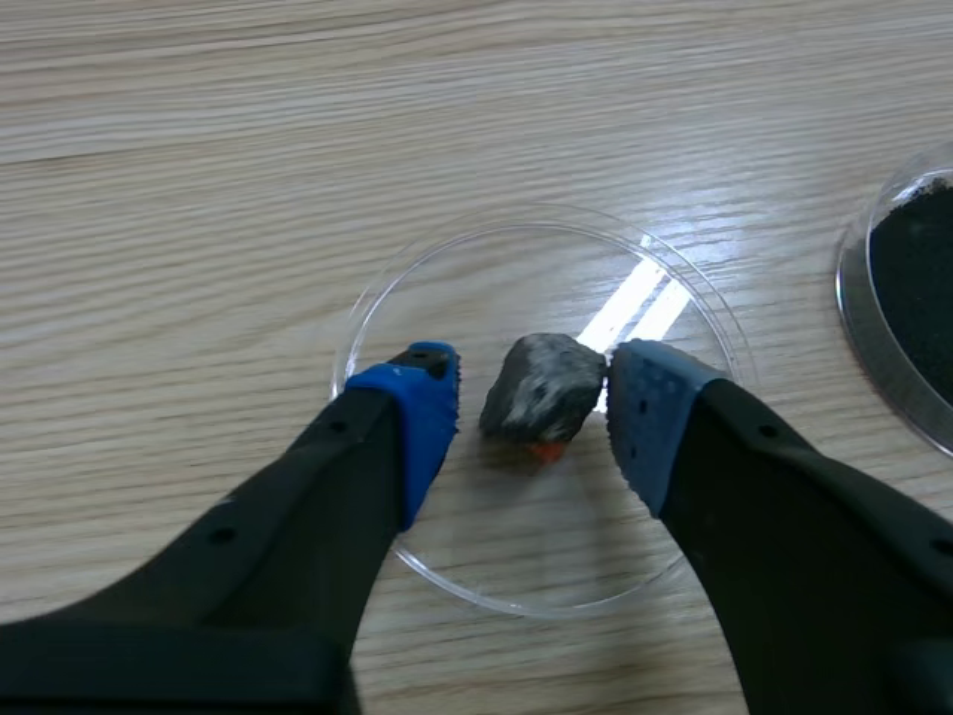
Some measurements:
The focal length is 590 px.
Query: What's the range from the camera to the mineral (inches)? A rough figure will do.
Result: About 5 in.
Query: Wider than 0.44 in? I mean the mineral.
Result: Yes.
